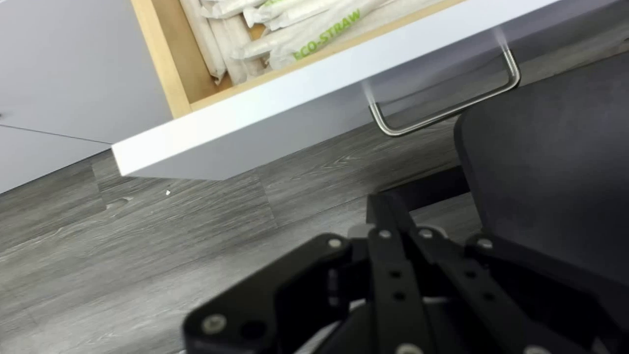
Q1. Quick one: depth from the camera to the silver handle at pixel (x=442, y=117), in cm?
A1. Somewhere near 26.8 centimetres.

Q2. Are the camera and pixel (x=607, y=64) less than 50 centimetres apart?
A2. yes

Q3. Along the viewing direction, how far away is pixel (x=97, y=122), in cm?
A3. Approximately 78.2 centimetres.

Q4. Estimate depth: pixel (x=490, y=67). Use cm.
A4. Pixel (x=490, y=67) sits about 28.0 centimetres away.

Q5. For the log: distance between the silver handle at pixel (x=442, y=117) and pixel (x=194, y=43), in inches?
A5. I get 7.9 inches.

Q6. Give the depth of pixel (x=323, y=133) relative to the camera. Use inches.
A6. The depth is 12.3 inches.

